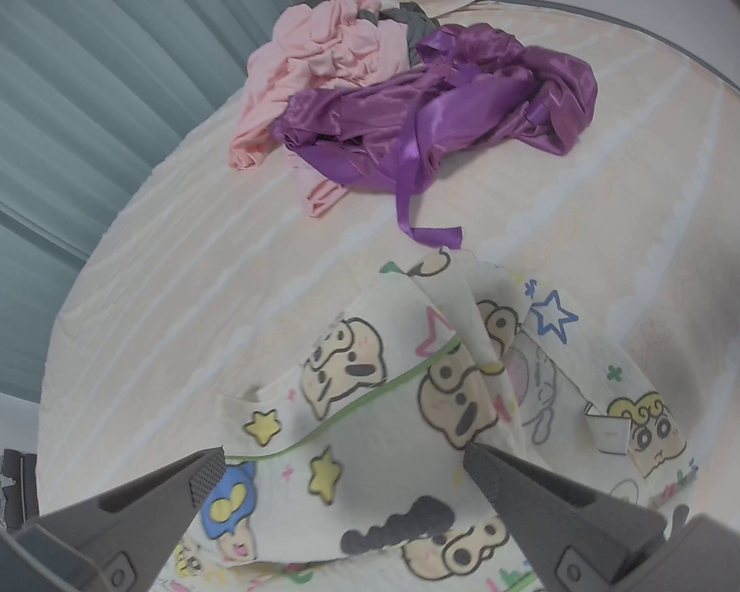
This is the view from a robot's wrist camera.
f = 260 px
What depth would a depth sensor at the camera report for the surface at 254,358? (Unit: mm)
164 mm

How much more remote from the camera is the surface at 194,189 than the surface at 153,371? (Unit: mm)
172 mm

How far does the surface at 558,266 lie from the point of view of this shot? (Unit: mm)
129 mm

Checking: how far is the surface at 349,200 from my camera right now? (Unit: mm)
206 mm

